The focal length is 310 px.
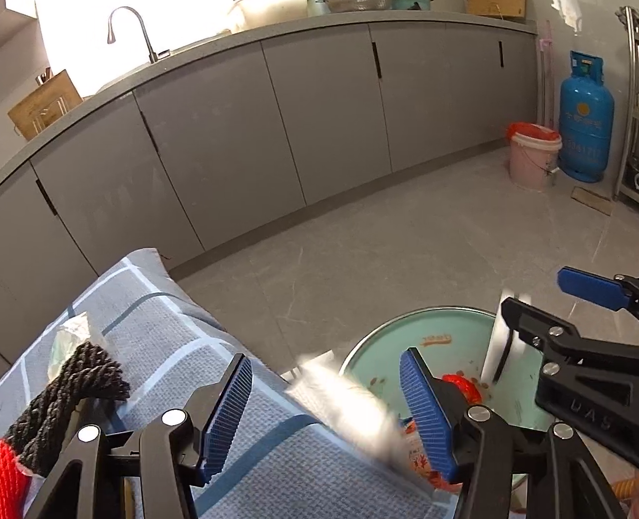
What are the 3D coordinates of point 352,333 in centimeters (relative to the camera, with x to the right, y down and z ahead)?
(8.7, 19.5, 80.3)

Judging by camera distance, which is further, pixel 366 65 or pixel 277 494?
pixel 366 65

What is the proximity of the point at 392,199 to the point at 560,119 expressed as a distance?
1007 millimetres

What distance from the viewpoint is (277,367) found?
30.16 inches

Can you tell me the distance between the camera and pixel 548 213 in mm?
990

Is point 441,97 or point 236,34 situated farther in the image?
point 441,97

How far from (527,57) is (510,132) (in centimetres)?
72.8

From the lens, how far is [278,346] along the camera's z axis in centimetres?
81.9

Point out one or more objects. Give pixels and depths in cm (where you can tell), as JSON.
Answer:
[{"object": "checked cloth", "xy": [277, 501], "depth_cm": 11.9}, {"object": "white foam net", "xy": [352, 408]}]

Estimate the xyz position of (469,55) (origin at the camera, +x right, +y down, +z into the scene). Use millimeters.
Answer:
(680, -957, 1074)

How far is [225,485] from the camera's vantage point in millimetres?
129

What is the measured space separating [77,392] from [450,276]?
3.023 ft

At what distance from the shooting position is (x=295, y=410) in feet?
0.553

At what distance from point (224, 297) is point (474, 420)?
3.339 ft

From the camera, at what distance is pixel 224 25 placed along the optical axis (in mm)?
1114

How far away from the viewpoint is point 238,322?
91.7 centimetres

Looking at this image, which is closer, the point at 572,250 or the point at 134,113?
the point at 134,113

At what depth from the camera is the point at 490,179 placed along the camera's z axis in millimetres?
1250
